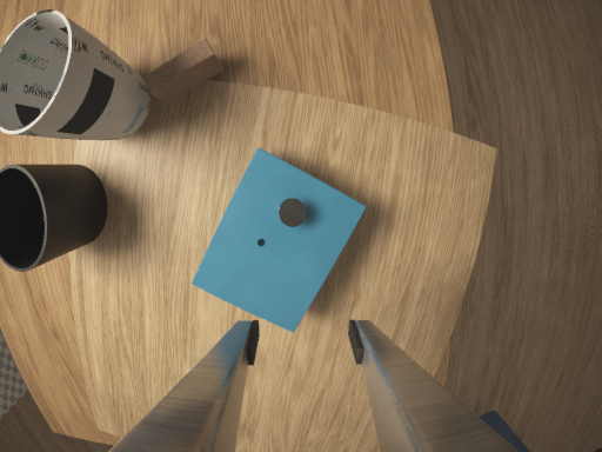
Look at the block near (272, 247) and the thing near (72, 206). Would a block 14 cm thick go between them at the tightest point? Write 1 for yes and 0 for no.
0
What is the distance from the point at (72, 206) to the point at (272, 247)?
Approximately 14 cm.
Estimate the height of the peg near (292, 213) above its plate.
Approximately 1 cm.
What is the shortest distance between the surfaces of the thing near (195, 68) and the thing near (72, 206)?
Approximately 8 cm.
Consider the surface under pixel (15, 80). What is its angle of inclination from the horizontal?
Approximately 89°.
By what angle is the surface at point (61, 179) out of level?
Approximately 90°.
